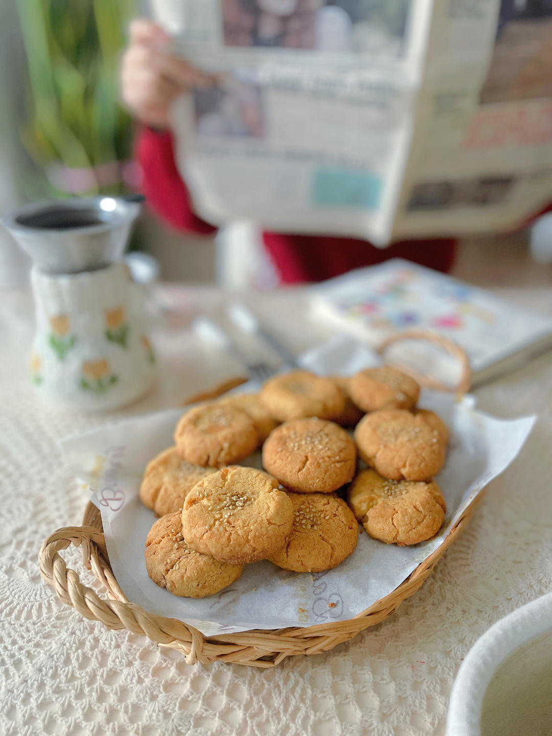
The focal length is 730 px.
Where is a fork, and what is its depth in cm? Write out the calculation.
Position in the image: (230, 347)
Edge pixels: (194, 319), (269, 377)
Apparent size = sqrt((269 - 194)^2 + (377 - 319)^2) = 95 px
True size ≈ 7.9 cm
Distance from the camera = focal length * true size / apparent size = 730 * 7.9 / 95 = 60.7 cm
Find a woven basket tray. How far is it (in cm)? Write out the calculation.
Position in the image: (223, 644)
Edge pixels: (83, 615), (466, 523)
Apparent size = sqrt((466 - 83)^2 + (615 - 523)^2) = 394 px
True size ≈ 19.4 cm
Distance from the camera = focal length * true size / apparent size = 730 * 19.4 / 394 = 35.9 cm
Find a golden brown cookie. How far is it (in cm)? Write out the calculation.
Position in the image: (236, 516)
Edge pixels: (182, 518), (292, 514)
Apparent size = sqrt((292 - 182)^2 + (518 - 514)^2) = 110 px
True size ≈ 5.8 cm
Distance from the camera = focal length * true size / apparent size = 730 * 5.8 / 110 = 38.5 cm
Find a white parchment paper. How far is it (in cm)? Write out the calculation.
Position in the image: (265, 579)
Edge pixels: (107, 543), (519, 451)
Apparent size = sqrt((519 - 107)^2 + (543 - 451)^2) = 422 px
True size ≈ 23.9 cm
Distance from the camera = focal length * true size / apparent size = 730 * 23.9 / 422 = 41.3 cm
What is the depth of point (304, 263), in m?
0.880
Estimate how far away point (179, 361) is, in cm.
60.7
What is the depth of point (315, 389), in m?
0.481
